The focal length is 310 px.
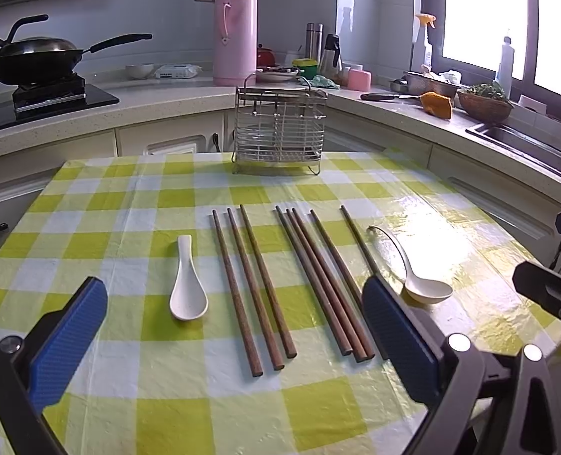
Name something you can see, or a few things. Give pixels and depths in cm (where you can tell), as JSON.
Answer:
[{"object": "pink thermos", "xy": [234, 29], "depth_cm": 73.1}, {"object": "wok", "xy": [36, 57], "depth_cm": 47.7}, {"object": "wire utensil rack", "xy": [279, 131]}, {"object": "short white spoon", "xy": [185, 294], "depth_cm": 28.6}, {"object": "yellow-check table", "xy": [185, 413], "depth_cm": 19.5}, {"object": "long-handled white spoon", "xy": [428, 292], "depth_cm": 31.4}]

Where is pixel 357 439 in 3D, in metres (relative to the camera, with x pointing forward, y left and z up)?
(0.191, -0.065, -0.164)

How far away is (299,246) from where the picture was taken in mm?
377

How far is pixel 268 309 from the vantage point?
295mm

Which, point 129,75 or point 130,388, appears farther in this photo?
point 129,75

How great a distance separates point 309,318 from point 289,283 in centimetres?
5.1

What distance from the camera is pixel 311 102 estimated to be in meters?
0.481

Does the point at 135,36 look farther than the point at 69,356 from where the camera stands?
Yes

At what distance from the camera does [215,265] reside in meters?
0.339

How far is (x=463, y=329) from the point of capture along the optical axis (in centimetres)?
28.5

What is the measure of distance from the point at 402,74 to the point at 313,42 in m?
0.462

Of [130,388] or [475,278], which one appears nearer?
[130,388]

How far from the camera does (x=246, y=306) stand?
0.295m

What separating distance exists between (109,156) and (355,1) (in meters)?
1.086

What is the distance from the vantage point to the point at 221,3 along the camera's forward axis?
0.676 metres

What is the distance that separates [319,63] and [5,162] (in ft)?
3.421

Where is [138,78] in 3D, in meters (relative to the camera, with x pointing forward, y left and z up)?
(0.938, 0.507, 0.538)

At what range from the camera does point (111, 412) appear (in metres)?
0.179
